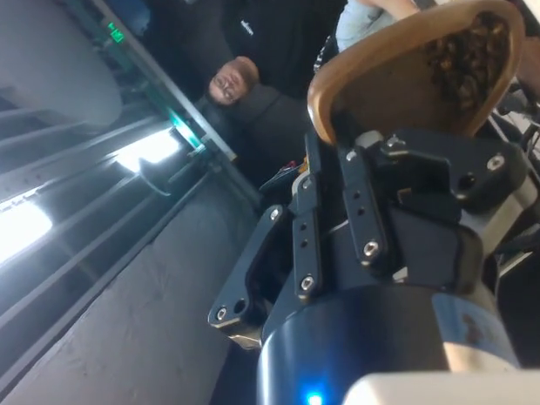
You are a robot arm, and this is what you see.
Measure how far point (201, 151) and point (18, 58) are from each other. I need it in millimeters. 1402
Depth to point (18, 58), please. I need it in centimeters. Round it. 288
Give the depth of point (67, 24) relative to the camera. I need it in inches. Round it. 137
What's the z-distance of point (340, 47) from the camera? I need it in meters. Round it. 1.82
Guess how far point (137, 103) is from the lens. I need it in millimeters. 3844
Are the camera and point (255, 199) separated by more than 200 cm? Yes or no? Yes
